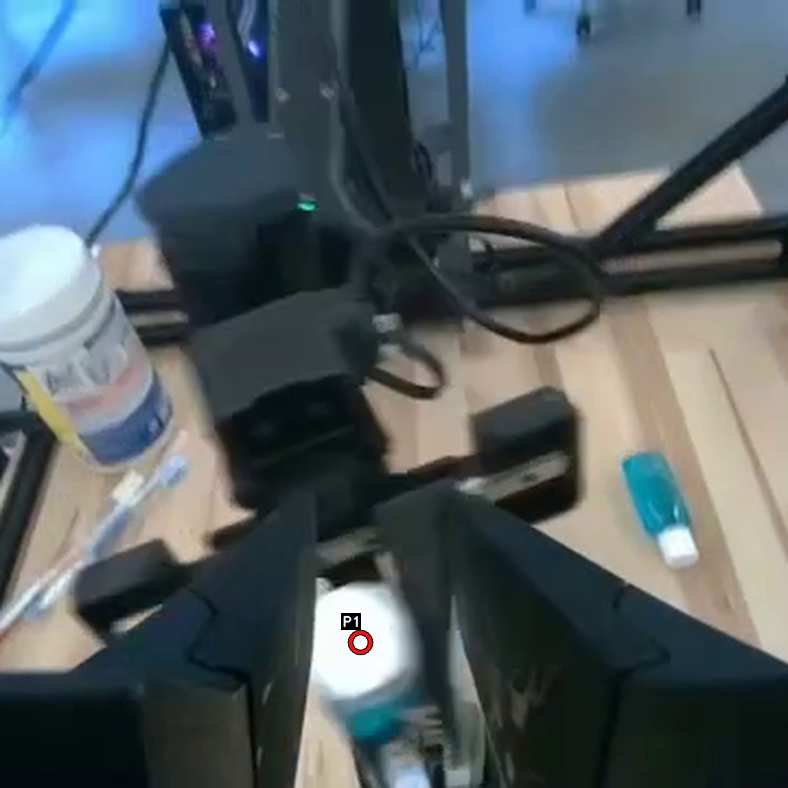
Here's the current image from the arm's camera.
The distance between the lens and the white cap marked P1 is 0.209 m.
